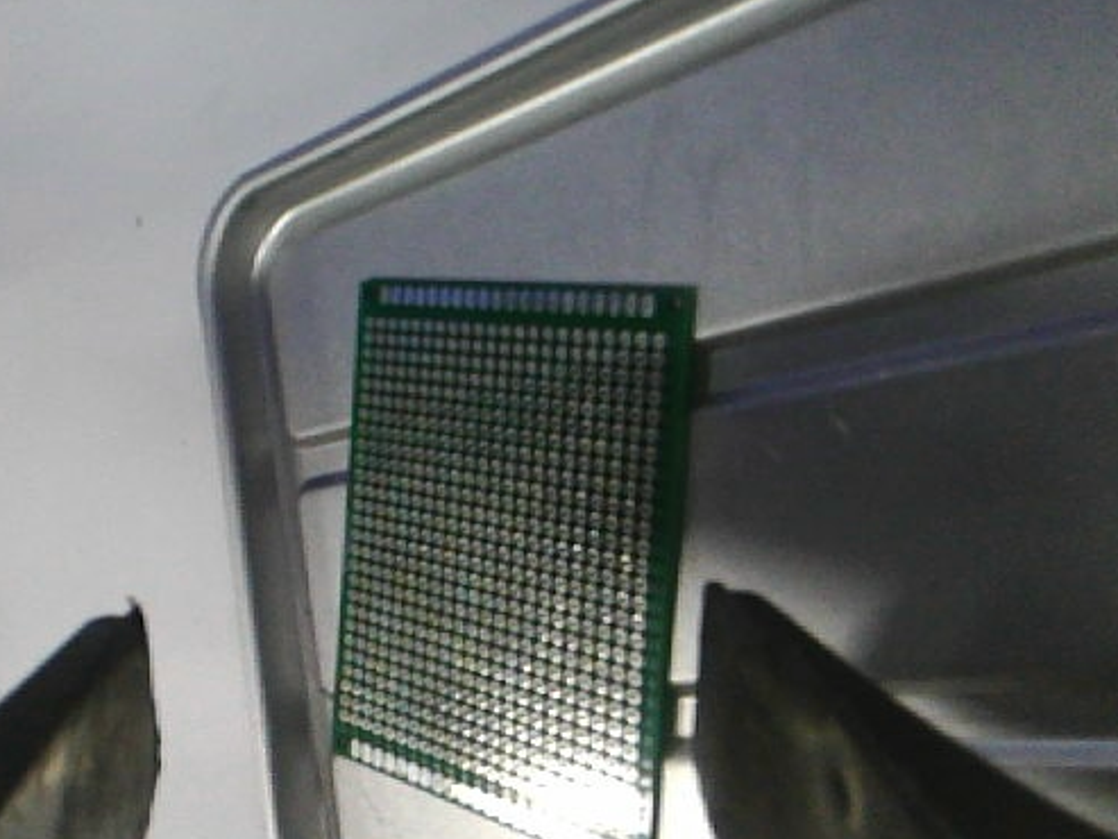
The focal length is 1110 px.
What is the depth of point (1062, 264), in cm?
11.8
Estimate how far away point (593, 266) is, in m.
0.156
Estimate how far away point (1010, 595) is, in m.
0.121
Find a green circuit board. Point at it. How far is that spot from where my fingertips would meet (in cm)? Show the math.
Where the fingertips would meet: pixel (430, 688), depth ≈ 11.7 cm
Green circuit board: pixel (522, 409), depth ≈ 16.2 cm
Ahead = object depth - fingertip depth = 16.2 - 11.7 = 4.5 cm
Right of the fingertips ≈ 1.5 cm
Down from the fingertips ≈ -2.8 cm
Distance = √(ahead² + right² + down²) = √(4.5² + 1.5² + (-2.8)²) = 5.5 cm
